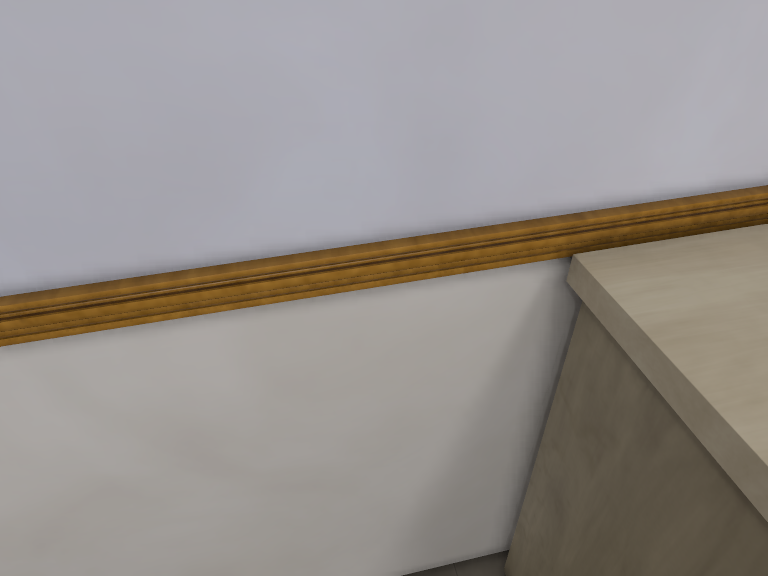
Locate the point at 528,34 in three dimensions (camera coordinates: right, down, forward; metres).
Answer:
(0.118, -0.207, 0.383)

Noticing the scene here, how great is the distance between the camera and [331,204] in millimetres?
441

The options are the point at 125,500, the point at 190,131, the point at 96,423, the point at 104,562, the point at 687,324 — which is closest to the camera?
the point at 190,131

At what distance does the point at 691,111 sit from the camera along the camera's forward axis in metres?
0.457

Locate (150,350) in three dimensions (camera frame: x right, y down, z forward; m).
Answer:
(-0.248, 0.066, 0.497)

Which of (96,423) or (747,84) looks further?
(96,423)

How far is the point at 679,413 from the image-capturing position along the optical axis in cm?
37.9

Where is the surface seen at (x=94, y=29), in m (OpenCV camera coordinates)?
(-0.200, -0.179, 0.324)

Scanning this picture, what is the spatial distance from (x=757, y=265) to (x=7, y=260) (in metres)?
0.710

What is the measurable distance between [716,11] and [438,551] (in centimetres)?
97.8

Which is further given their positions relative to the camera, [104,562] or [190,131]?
[104,562]

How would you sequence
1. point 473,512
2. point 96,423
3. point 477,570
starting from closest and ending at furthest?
1. point 96,423
2. point 473,512
3. point 477,570

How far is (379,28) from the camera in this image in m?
0.358

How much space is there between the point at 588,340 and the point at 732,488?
199 millimetres

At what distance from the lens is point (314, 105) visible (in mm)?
383

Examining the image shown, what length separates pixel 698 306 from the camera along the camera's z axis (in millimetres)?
428

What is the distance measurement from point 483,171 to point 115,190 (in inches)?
12.92

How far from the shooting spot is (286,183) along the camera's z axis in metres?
0.419

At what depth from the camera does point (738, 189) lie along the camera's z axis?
530mm

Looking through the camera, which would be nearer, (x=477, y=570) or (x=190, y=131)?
(x=190, y=131)

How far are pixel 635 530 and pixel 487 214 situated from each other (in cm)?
37.3

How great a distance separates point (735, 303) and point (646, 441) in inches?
6.05

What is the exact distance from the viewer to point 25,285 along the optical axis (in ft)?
1.409
